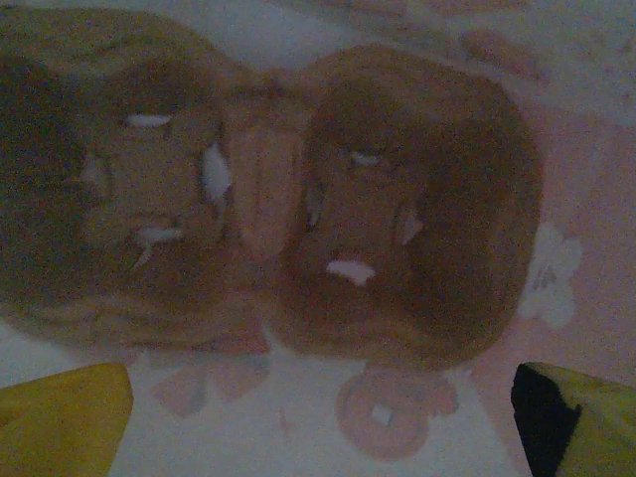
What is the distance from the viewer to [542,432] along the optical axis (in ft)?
0.269

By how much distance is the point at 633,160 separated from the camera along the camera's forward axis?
19.6 cm

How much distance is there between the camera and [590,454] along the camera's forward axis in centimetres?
6.8

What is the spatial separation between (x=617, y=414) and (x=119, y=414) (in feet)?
0.335

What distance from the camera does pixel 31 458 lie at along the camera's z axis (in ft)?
0.215

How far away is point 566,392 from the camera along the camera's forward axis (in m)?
0.074

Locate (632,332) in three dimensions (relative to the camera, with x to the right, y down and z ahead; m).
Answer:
(0.186, 0.054, 0.225)

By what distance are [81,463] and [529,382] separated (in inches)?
3.78

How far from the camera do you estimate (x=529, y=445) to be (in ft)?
0.286

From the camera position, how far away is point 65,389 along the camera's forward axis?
79 mm

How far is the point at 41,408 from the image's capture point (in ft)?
0.231

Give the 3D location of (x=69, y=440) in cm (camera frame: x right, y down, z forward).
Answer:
(-4.7, 3.9, 7.4)

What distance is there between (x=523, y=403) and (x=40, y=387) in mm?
105
